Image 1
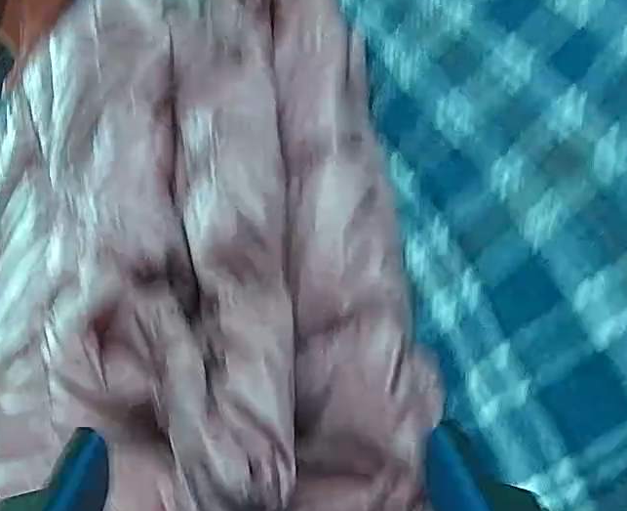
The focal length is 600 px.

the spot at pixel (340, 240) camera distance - 17.6 centimetres
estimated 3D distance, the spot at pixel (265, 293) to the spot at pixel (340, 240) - 2.7 centimetres
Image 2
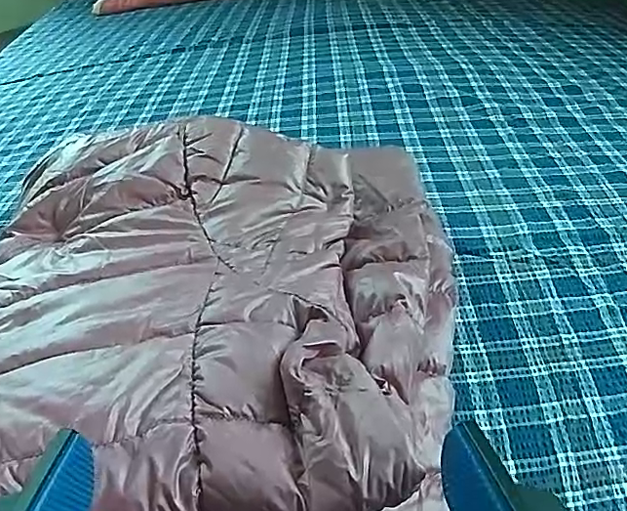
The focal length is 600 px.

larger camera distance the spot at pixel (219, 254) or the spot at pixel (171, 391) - the spot at pixel (219, 254)
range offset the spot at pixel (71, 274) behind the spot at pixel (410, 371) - 5.1 centimetres
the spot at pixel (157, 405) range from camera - 21.8 centimetres
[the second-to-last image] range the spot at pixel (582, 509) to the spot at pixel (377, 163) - 12.9 centimetres
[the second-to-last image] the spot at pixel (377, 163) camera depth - 20.4 centimetres
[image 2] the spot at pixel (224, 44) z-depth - 92.0 centimetres
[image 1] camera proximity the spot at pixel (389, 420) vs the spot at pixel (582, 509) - the spot at pixel (582, 509)
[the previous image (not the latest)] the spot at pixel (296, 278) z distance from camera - 17.5 centimetres
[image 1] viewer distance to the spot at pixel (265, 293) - 17.0 centimetres
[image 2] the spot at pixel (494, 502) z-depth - 9.3 centimetres
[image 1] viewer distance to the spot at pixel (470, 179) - 18.1 centimetres
